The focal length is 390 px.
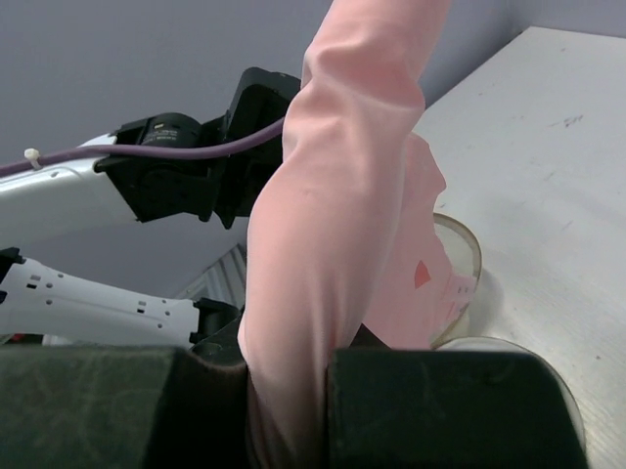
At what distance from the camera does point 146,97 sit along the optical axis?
584mm

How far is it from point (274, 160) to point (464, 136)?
0.465 meters

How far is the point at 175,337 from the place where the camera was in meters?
0.438

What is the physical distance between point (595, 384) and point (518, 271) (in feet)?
0.464

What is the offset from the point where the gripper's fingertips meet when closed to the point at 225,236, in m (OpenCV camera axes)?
(-0.186, -0.010, 0.623)

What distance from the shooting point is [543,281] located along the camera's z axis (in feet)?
1.427

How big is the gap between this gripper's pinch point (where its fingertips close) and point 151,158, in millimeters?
174

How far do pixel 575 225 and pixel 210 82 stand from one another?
0.554 m

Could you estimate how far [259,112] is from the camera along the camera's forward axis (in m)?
0.266

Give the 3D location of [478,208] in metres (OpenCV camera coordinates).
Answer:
(0.223, -0.034, 0.542)

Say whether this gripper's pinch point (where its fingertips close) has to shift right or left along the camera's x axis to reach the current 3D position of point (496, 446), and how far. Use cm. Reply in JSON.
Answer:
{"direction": "right", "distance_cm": 1.9}

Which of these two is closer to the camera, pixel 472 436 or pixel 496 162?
pixel 472 436

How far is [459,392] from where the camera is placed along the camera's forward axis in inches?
1.23

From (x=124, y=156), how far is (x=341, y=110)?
0.216 m

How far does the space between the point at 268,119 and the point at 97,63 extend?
1.368ft

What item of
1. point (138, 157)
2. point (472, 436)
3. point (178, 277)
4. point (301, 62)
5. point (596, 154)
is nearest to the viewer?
point (472, 436)

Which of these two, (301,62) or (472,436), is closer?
(472,436)

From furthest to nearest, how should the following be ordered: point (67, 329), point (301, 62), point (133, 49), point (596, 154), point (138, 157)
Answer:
1. point (301, 62)
2. point (133, 49)
3. point (596, 154)
4. point (67, 329)
5. point (138, 157)

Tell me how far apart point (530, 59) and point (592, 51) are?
92 mm

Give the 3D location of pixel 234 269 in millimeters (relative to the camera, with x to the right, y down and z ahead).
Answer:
(-168, 71, 749)

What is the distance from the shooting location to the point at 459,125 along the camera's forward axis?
666 mm

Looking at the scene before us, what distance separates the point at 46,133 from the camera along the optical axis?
55.6cm

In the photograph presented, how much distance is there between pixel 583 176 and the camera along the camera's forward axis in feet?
1.602

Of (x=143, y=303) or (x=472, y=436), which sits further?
(x=143, y=303)

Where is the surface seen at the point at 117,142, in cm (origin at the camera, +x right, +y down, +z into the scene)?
(-15.5, -6.9, 29.1)

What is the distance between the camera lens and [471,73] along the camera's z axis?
0.745m

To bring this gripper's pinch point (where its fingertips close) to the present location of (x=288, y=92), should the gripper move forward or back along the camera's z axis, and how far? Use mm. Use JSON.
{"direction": "forward", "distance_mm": 116}
